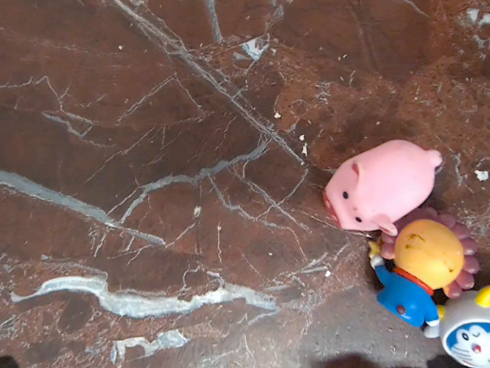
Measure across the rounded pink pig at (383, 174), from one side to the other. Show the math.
Actual size ≈ 3.9 cm
Edge pixels: (364, 230), (395, 140)
Size in pixels = √((395 − 364)² + (230 − 140)²) = 95 px
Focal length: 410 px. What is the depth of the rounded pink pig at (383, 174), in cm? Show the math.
Depth = focal length × actual size ÷ size in pixels = 410 × 3.9 ÷ 95 = 16.8 cm
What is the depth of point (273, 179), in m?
0.20
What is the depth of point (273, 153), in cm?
20.0
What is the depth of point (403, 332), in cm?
19.5
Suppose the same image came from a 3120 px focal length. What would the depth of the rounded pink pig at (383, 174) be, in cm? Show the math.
Depth = focal length × actual size ÷ size in pixels = 3120 × 3.9 ÷ 95 = 128.1 cm
